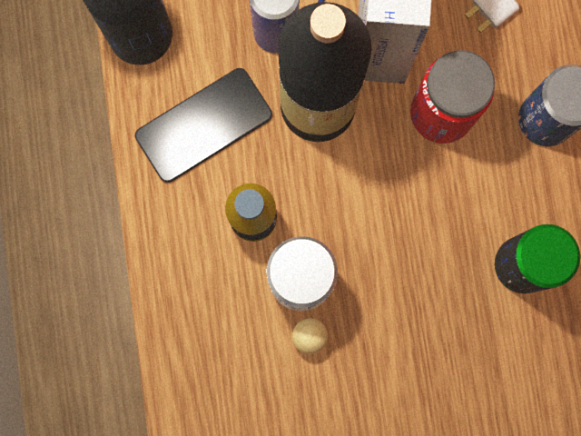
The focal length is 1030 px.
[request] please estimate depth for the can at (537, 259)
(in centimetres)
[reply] 105.3
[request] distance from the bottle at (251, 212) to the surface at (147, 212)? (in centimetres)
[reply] 17.3
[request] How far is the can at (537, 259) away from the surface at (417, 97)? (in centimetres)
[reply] 22.1
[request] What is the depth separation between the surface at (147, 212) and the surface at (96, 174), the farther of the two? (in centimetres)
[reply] 65.7
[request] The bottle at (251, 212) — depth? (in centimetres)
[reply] 106.1
